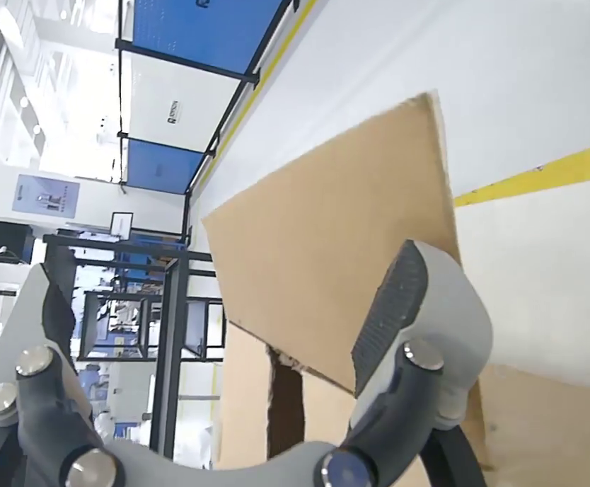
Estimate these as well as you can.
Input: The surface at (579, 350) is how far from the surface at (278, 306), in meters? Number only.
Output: 0.199
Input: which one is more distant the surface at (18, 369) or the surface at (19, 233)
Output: surface at (19, 233)
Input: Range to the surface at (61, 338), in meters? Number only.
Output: 0.085
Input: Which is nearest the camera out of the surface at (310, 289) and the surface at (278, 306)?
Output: surface at (310, 289)
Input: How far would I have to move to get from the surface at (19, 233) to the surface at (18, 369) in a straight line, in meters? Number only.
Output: 3.827
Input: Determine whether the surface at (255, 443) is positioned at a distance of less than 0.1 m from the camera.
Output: no
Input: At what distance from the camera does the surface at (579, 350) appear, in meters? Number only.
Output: 0.244
